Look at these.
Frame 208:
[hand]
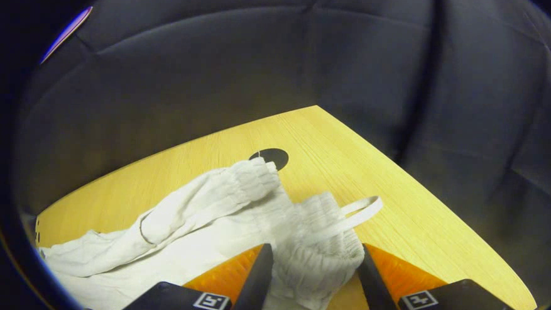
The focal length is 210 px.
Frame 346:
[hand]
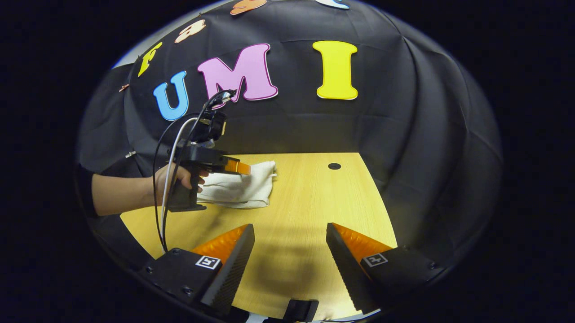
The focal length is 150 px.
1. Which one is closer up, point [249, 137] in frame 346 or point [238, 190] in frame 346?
Point [238, 190] in frame 346 is nearer.
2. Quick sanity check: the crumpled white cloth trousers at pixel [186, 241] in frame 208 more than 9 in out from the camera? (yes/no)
no
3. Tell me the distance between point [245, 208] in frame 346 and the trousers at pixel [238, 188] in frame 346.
approx 3.4 in
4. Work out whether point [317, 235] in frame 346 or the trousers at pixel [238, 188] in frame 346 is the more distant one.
The trousers at pixel [238, 188] in frame 346 is more distant.
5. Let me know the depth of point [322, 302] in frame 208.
Depth: 4.2 in.
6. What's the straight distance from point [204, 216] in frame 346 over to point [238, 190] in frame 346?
My estimate is 6.4 in.
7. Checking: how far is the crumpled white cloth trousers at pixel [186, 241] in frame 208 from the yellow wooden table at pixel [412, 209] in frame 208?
Estimated: 9.7 in.
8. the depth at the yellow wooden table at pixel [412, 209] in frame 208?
It's roughly 7.3 in from the lens.
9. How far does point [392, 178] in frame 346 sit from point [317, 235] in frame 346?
Around 21.8 in, point to point.
